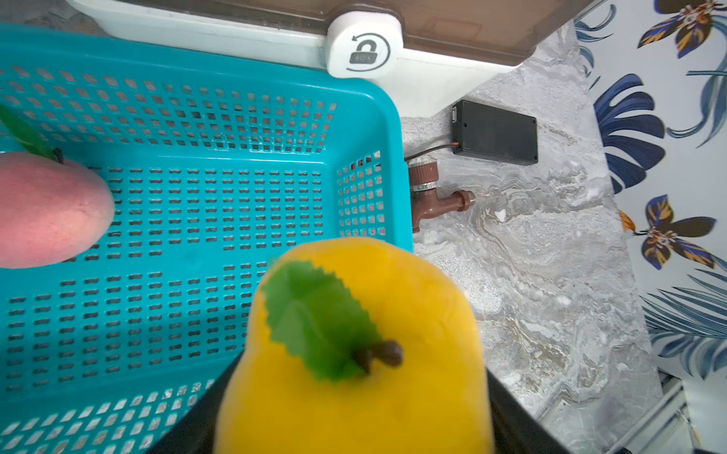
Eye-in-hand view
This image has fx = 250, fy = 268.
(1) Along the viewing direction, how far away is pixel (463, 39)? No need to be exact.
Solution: 19 cm from the camera.
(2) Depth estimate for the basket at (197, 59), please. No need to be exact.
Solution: 16 cm.
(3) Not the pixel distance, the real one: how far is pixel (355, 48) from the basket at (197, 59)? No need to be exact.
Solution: About 10 cm apart.
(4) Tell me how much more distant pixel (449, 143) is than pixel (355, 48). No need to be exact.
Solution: Just about 18 cm.
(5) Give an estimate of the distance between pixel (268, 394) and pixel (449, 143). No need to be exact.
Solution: I get 34 cm.
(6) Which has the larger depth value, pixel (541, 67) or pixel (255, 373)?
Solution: Pixel (541, 67).
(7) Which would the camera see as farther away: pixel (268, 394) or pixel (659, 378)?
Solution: Pixel (659, 378) is further.
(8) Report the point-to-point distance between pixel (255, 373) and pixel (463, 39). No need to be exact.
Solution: I'd say 23 cm.
